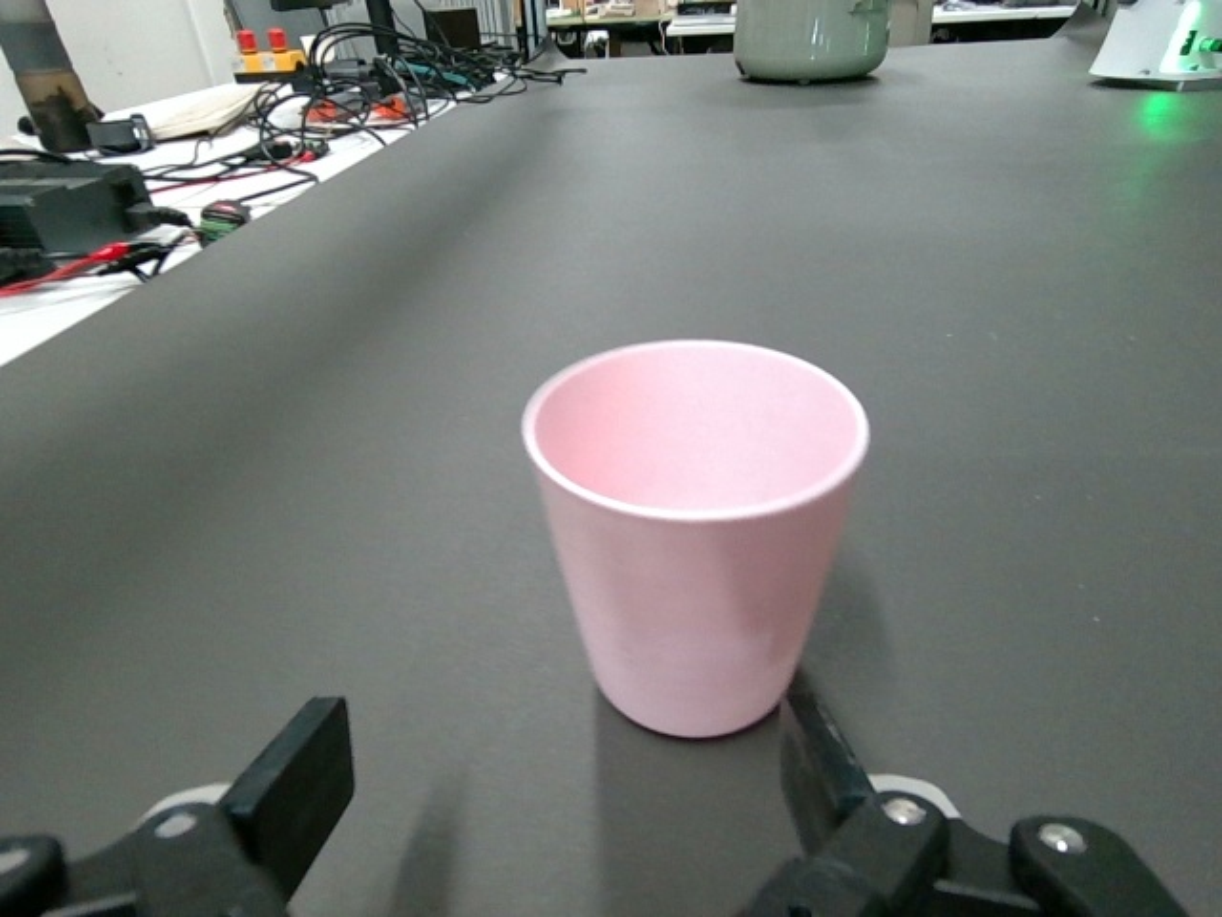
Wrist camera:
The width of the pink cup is 67 millimeters.
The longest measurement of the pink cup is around 98 millimeters.
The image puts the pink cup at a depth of 206 millimeters.
